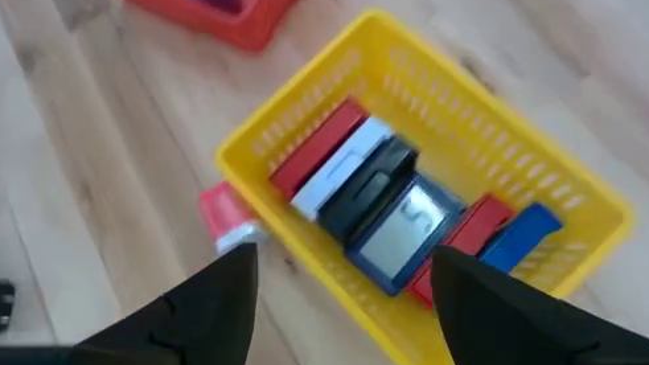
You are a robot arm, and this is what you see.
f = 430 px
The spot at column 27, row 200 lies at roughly 27.7cm from the camera.
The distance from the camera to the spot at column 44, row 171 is 28.1cm.
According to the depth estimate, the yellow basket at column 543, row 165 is 19.9cm from the camera.
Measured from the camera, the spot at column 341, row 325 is 23.4cm away.
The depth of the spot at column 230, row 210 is 22.7cm.
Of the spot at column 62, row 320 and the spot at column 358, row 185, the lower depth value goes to the spot at column 358, row 185.
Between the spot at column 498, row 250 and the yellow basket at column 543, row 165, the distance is 4.4cm.
